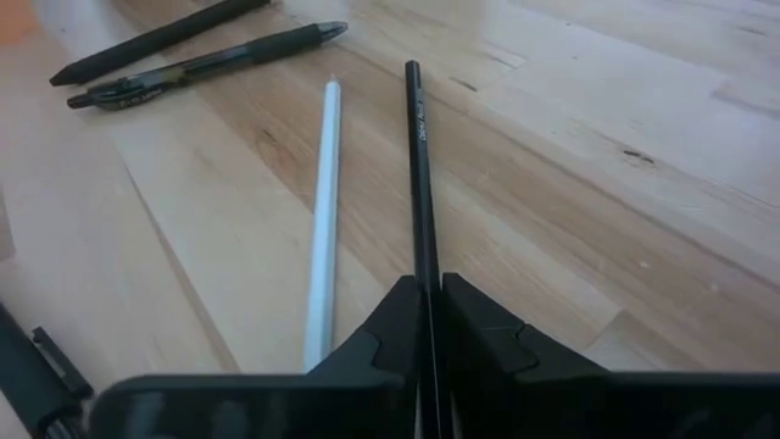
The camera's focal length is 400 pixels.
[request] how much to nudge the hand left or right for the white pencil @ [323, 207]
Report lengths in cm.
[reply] left 3.4
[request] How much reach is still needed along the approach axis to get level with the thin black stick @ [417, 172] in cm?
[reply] 4.3
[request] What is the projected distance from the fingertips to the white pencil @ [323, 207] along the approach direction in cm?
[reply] 3.2
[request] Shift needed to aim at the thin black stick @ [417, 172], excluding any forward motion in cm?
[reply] left 0.1, up 2.2
